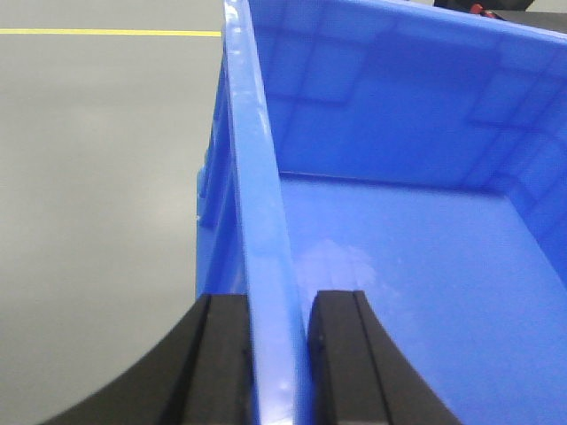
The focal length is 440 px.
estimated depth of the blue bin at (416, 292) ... 0.339 metres
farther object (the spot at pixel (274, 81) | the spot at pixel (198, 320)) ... the spot at pixel (274, 81)
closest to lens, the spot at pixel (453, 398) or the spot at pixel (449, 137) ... the spot at pixel (453, 398)
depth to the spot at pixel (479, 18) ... 0.333 metres
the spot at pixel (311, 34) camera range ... 0.294 metres
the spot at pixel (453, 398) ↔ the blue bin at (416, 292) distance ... 0.075 metres
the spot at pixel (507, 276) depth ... 0.377 metres
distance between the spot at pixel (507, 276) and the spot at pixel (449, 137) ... 0.129 metres
